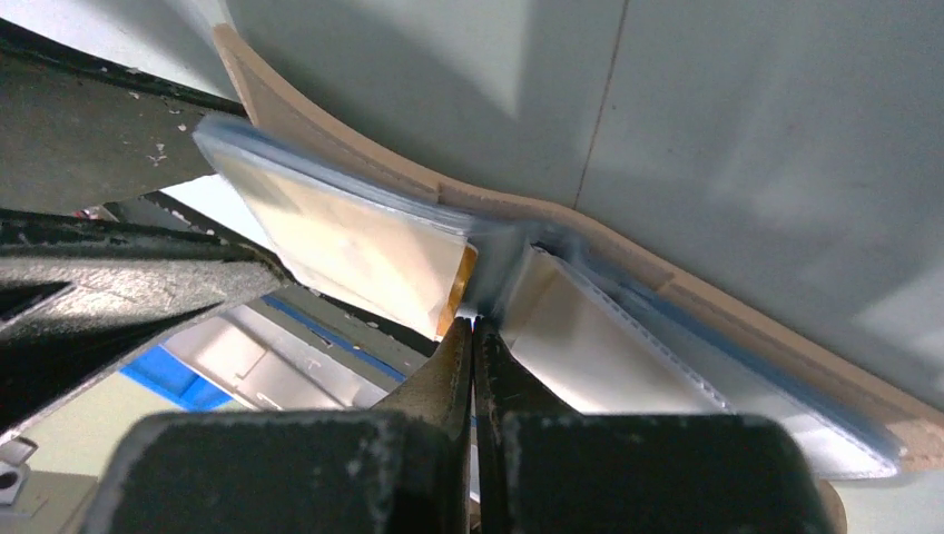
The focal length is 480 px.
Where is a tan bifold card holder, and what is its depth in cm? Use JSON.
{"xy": [414, 244], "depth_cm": 10.6}
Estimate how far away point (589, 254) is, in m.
0.09
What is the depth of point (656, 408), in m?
0.12
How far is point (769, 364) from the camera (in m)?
0.09
